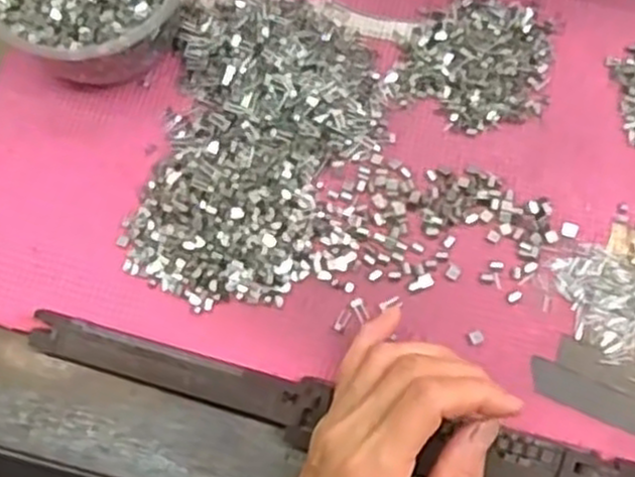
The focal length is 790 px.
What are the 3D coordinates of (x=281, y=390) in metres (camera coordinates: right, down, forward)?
(-0.017, 0.074, 0.384)

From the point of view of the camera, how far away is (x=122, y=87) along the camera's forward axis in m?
0.470

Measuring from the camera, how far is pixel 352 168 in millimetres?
442

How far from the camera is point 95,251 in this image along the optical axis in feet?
1.404

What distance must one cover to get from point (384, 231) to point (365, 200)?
0.021 m

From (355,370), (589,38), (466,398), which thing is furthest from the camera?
(589,38)

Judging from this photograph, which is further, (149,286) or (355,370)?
(149,286)

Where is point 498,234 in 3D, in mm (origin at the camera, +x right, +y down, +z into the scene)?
(99, -2, 426)

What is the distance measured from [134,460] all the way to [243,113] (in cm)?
19.7

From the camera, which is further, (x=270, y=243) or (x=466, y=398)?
(x=270, y=243)

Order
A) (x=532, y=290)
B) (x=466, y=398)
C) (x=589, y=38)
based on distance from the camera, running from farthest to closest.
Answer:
(x=589, y=38) → (x=532, y=290) → (x=466, y=398)

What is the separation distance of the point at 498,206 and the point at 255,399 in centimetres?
16.9

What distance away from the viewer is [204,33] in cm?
47.0

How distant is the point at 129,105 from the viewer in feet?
1.528

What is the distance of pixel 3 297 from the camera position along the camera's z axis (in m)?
0.419

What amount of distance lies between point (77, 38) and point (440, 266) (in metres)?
0.226

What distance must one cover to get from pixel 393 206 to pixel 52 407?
0.209 meters

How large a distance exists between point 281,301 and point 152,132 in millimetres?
127

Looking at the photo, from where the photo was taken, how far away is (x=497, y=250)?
1.385 feet

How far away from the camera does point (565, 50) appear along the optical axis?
46.9cm

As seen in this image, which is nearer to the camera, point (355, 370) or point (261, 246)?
point (355, 370)

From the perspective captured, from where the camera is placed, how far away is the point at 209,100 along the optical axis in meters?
0.458

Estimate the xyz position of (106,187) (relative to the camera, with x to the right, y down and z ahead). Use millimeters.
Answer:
(-117, -28, 442)
